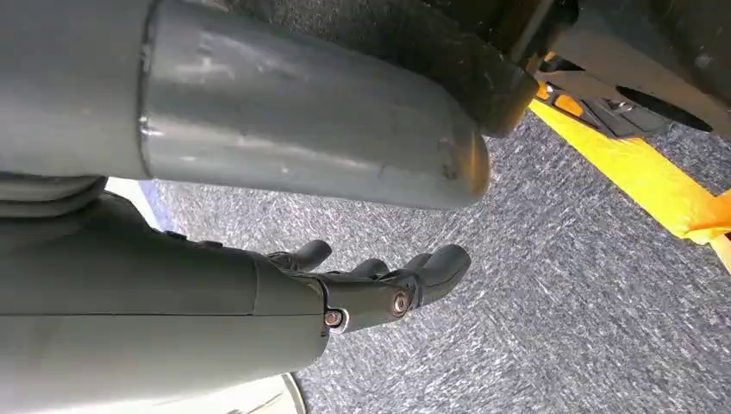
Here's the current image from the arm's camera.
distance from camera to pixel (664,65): 11 centimetres
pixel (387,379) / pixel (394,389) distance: 2 centimetres
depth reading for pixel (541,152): 53 centimetres
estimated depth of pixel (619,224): 49 centimetres
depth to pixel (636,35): 10 centimetres
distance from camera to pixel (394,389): 73 centimetres
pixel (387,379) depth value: 74 centimetres
